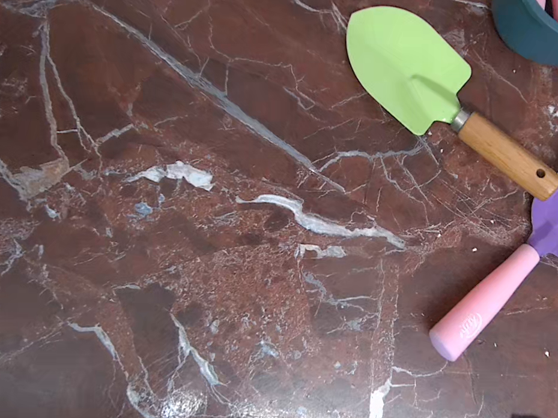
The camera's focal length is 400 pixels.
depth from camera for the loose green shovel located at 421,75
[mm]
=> 295 millimeters.
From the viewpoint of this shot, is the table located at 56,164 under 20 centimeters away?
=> No.
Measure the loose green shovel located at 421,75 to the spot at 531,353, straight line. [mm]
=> 222 millimeters.
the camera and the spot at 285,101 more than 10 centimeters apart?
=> Yes.
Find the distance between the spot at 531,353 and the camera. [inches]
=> 11.0 inches.
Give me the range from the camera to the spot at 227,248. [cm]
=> 30.2 centimeters.
